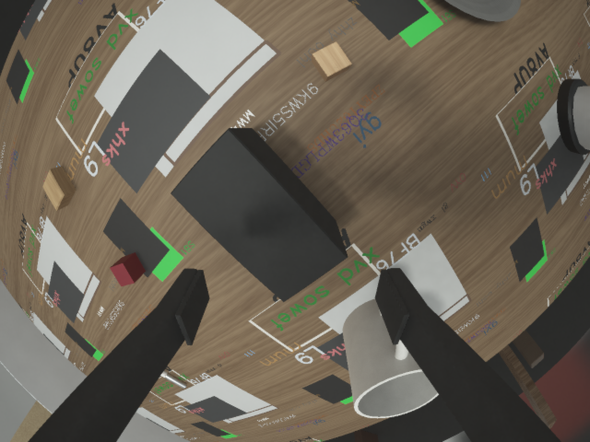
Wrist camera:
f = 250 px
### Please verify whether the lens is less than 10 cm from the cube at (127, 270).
no

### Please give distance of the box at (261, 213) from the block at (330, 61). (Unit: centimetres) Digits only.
10.8

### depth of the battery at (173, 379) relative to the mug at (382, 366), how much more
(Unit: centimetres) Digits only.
13.0

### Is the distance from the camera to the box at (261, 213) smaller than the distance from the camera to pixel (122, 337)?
yes

